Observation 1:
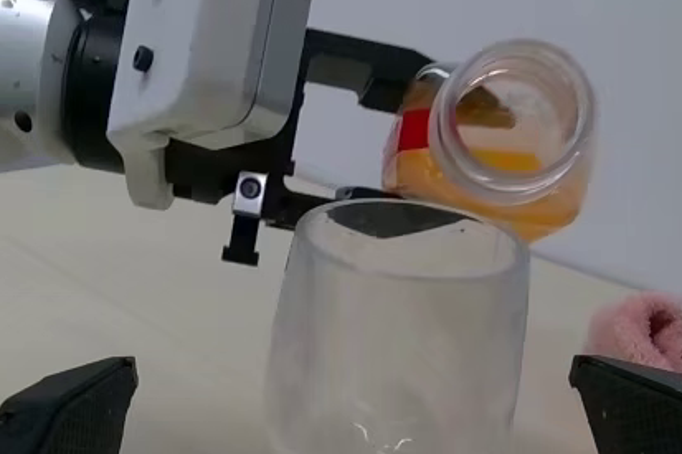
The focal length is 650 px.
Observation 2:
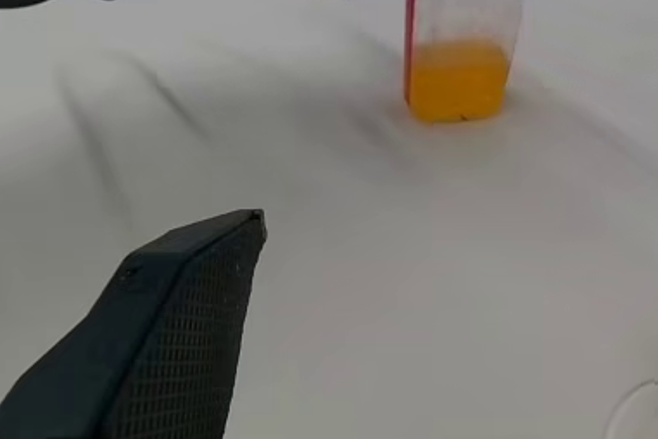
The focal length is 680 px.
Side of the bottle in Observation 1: right.
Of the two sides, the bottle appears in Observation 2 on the right.
